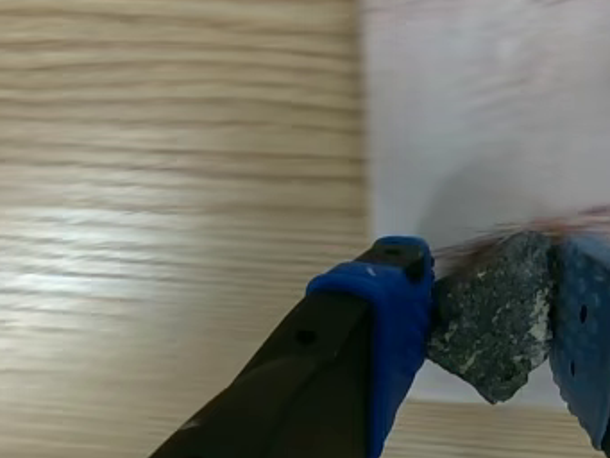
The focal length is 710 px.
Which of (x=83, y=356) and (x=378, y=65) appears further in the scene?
(x=83, y=356)

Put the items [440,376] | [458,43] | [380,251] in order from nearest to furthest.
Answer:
[458,43], [380,251], [440,376]

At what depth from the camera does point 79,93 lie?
0.135 meters

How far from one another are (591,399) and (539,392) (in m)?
0.023

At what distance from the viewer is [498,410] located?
0.138 m

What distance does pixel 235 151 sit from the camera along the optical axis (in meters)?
0.132

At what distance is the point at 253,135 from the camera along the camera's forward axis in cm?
12.9

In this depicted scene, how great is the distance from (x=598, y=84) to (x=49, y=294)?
0.116 metres

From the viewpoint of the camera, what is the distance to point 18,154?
14.4 centimetres

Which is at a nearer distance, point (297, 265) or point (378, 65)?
point (378, 65)

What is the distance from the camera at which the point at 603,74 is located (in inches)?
3.82

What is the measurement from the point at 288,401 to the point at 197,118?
63 millimetres

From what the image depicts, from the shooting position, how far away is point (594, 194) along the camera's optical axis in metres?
0.104

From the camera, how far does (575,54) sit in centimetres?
9.7

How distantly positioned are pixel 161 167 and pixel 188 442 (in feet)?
0.222

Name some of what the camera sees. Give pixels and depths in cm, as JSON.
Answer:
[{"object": "plate", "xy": [585, 31], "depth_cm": 9.6}]

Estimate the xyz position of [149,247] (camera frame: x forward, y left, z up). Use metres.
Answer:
(0.144, 0.030, -0.004)

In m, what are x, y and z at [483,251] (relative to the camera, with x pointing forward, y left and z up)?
(0.115, -0.030, -0.004)
